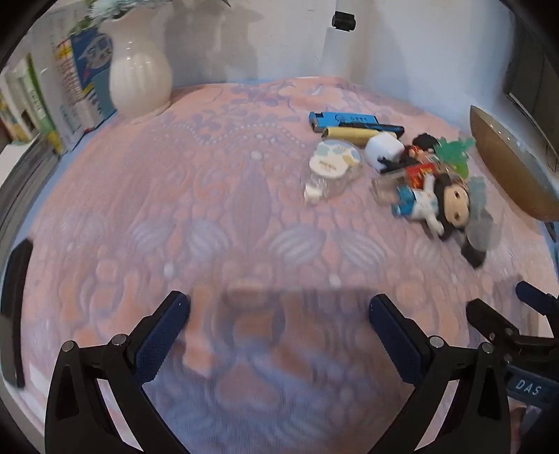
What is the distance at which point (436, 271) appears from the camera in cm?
12.0

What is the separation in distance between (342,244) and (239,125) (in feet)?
0.52

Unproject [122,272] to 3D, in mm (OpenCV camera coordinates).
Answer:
(-99, 25, 111)

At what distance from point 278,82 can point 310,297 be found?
0.29 metres

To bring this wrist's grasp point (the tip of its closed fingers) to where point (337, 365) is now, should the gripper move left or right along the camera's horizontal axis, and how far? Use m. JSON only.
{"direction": "right", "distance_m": 0.031}

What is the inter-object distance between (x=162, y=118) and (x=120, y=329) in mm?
239

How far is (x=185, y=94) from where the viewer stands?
0.25 m

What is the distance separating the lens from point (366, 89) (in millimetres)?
255

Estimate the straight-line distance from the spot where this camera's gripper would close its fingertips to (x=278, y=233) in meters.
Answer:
0.04

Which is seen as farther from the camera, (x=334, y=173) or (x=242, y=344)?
(x=334, y=173)

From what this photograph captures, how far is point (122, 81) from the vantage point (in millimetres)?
162

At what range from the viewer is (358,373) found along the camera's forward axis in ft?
0.29

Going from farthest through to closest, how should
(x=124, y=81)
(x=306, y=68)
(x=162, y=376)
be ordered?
(x=306, y=68) > (x=124, y=81) > (x=162, y=376)

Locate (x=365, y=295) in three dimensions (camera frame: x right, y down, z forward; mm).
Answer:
(51, 36, 113)

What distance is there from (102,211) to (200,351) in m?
0.14

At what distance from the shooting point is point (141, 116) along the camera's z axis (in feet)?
0.71

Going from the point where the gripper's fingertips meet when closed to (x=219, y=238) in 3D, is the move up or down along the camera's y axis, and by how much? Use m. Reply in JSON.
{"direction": "up", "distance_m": 0.031}

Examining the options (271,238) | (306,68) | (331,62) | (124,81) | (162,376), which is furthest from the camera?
(306,68)

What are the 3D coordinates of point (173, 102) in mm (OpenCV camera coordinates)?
(-145, -184, 236)

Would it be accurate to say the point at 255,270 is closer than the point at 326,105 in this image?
Yes

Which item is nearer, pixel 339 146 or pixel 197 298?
pixel 197 298

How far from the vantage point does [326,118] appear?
0.650 ft

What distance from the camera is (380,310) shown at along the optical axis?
0.09 m

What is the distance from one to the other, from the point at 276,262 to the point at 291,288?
0.02m

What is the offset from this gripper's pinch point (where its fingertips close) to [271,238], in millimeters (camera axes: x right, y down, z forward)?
(-3, -31, 1)

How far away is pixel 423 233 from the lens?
0.14m
